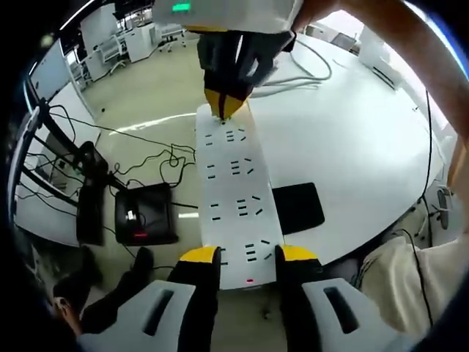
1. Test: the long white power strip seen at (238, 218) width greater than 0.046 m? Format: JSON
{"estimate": true}
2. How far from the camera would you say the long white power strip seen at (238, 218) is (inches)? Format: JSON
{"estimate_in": 5.3}
